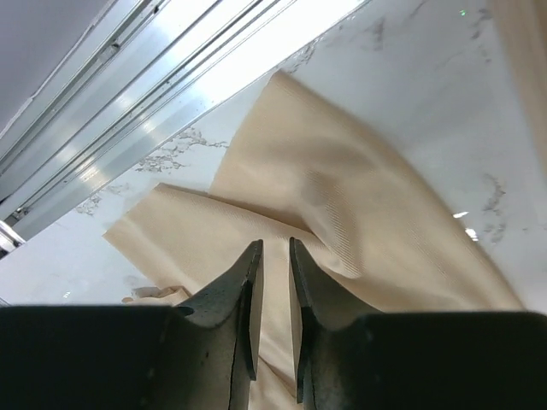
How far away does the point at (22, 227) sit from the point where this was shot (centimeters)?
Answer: 29 cm
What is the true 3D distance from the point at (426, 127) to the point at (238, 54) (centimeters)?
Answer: 8 cm
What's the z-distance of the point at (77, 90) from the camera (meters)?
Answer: 0.20 m
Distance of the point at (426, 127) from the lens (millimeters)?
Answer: 135 mm
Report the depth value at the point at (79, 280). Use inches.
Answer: 11 in
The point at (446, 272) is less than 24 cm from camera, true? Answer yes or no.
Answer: Yes
